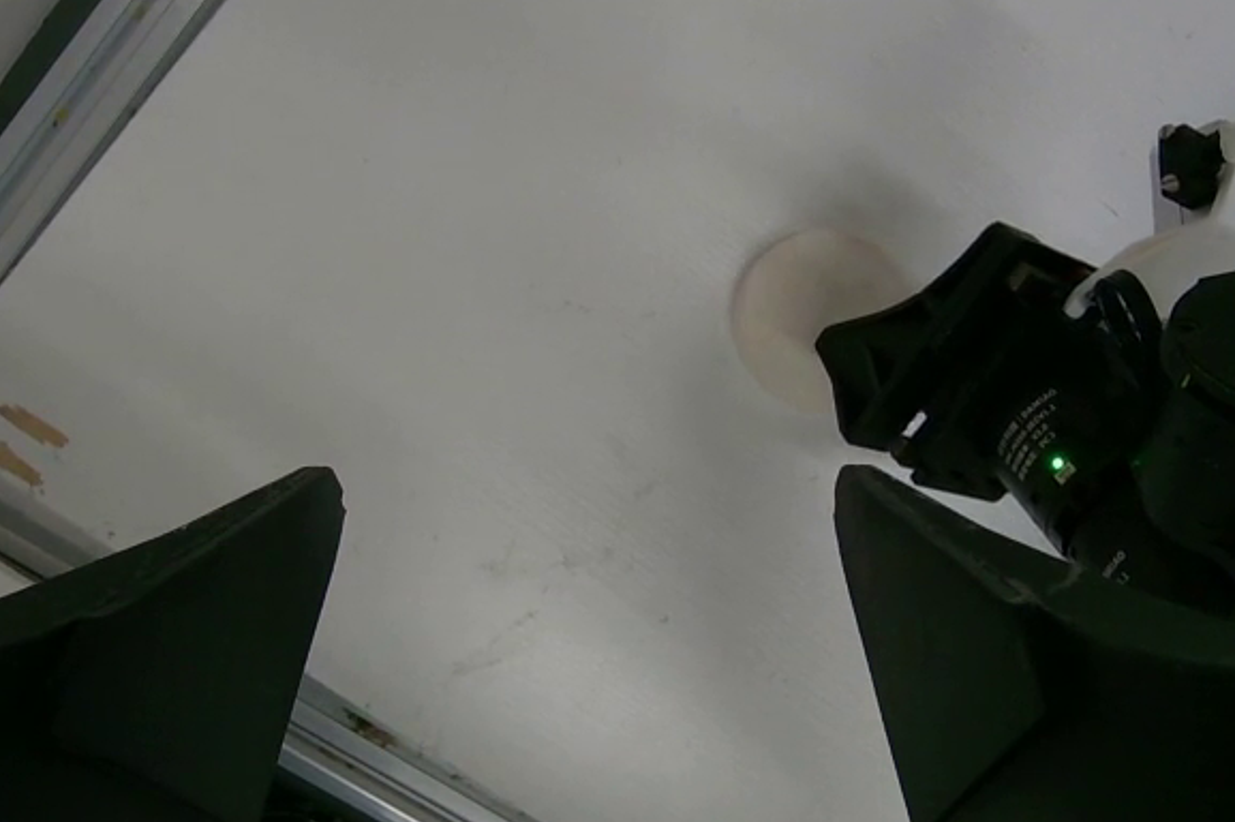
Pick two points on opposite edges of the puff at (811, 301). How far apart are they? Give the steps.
True size ≈ 8.5 cm
Endpoints: (753, 379), (859, 239)
Size in the image = √((859 - 753)² + (379 - 239)²) = 176 px
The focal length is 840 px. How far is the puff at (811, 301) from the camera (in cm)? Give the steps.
Distance from the camera = focal length × true size / size in the image = 840 × 8.5 / 176 = 40.6 cm
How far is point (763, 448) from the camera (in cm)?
41.1
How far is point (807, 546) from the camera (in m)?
0.418
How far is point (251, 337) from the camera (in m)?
0.371
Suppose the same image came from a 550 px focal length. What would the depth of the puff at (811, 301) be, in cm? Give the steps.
Distance from the camera = focal length × true size / size in the image = 550 × 8.5 / 176 = 26.6 cm
